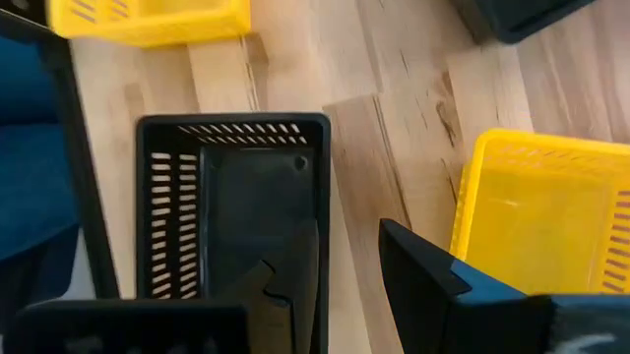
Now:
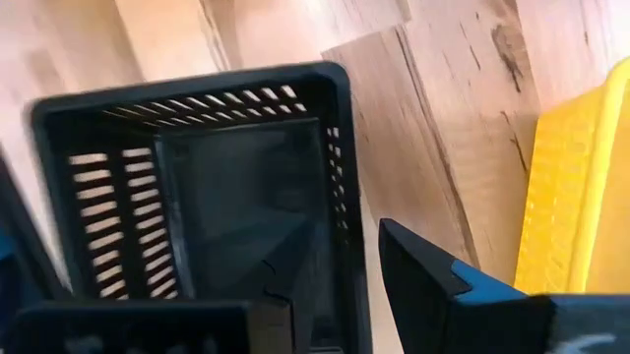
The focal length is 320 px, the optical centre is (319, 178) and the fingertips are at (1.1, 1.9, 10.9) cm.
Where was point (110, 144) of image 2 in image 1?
[174, 148]
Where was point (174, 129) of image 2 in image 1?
[215, 145]
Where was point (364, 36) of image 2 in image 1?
[352, 100]
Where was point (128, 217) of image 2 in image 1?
[175, 200]
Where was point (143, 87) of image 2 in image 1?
[208, 114]
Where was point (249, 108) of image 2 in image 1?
[269, 136]
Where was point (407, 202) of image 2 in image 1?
[372, 217]
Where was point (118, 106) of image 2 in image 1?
[189, 125]
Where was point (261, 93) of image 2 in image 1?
[278, 127]
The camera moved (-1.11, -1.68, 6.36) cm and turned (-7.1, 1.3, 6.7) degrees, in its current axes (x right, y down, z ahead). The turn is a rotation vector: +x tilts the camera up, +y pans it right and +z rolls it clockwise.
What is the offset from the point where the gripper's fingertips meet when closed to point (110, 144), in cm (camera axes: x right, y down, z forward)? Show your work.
In image 1: (174, 148)
Lens distortion: small
With the camera's turn undone = (174, 148) rotated by (7.1, -1.3, -6.7) degrees = (158, 125)
Shift in x = 158 - 110 = 48 px
Pixels from centre = 158 - 319 = -161 px
Depth = (focal length * move right - pixels from centre * move ahead) / shift = (320 * (-1.11) - (-161) * 6.36) / 48 = (-355.2 - (-1023.96)) / 48 = 668.76 / 48 = 13.9 cm
Right of the camera = (x - centre x) * depth / focal length = (110 - 319) * 13.9 / 320 = -9.1 cm
Down from the camera = (y - centre y) * depth / focal length = (144 - 178) * 13.9 / 320 = -1.5 cm
From the fingertips = (right, down, depth) - fingertips = (-9.1, -1.5, 13.9) - (1.1, 1.9, 10.9) = (-10.2, -3.4, 3.0) cm
Would closing now pinch that exact spot? no
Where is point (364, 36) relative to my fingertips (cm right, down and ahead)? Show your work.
In image 1: (352, 100)
Lens distortion: small
With the camera's turn undone = (352, 100) rotated by (7.1, -1.3, -6.7) degrees = (334, 54)
Shift in x = 334 - 364 = -30 px
Pixels from centre = 334 - 319 = 15 px
Depth = (focal length * move right - pixels from centre * move ahead) / shift = (320 * (-1.11) - 15 * 6.36) / (-30) = (-355.2 - 95.4) / (-30) = -450.6 / (-30) = 15.0 cm
Right of the camera = (x - centre x) * depth / focal length = (364 - 319) * 15.0 / 320 = 2.1 cm
Down from the camera = (y - centre y) * depth / focal length = (36 - 178) * 15.0 / 320 = -6.7 cm
From the fingertips = (right, down, depth) - fingertips = (2.1, -6.7, 15.0) - (1.1, 1.9, 10.9) = (1.0, -8.6, 4.1) cm
Would closing now pinch that exact spot? no
